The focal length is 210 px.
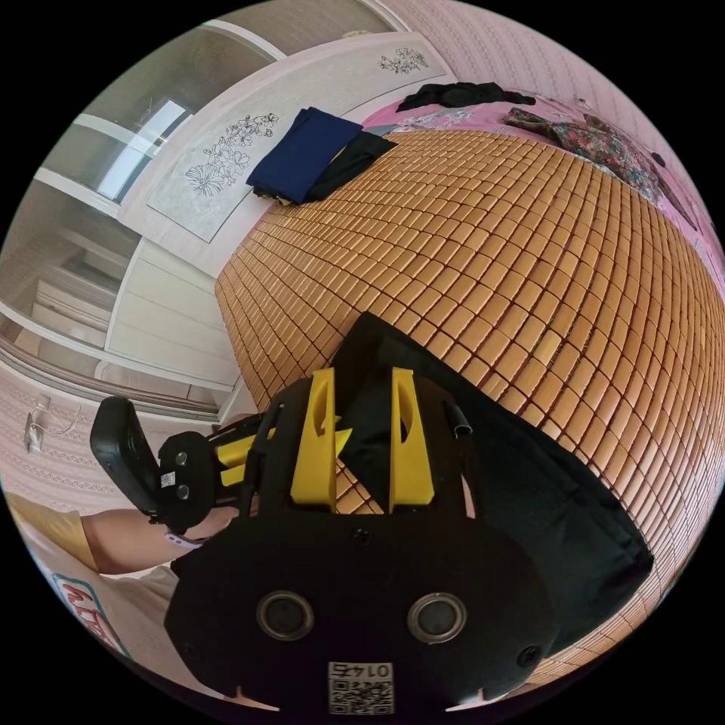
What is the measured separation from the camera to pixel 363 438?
0.226m

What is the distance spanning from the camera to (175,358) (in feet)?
3.019

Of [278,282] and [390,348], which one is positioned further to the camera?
[278,282]

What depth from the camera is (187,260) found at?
1.932 feet

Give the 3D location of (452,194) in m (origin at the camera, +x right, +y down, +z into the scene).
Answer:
(0.147, -0.287, 0.259)

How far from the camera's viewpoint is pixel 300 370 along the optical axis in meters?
0.306

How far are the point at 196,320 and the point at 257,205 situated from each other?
0.663 metres

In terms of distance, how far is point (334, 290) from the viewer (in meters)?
0.314

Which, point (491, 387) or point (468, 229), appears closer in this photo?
point (491, 387)

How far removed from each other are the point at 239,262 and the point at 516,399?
0.816 meters

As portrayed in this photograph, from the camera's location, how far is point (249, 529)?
0.140 ft

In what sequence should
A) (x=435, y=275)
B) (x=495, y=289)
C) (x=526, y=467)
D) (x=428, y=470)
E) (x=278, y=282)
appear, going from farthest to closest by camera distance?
(x=278, y=282) > (x=435, y=275) > (x=495, y=289) > (x=526, y=467) > (x=428, y=470)

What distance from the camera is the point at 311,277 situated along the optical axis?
1.163ft

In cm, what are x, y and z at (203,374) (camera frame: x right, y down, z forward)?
(-101.5, 3.1, 112.2)

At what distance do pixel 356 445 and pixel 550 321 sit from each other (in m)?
0.253

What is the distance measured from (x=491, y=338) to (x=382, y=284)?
0.157 m

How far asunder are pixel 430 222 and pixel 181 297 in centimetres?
110.4

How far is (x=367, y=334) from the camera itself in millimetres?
256

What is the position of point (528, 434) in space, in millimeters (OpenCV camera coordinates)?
(150, 59, 152)

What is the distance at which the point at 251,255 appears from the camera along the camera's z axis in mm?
550

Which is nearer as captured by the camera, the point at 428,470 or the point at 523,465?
the point at 428,470

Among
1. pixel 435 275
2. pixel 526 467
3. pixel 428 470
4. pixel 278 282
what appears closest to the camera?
pixel 428 470

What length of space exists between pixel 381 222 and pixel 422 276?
6.08 inches
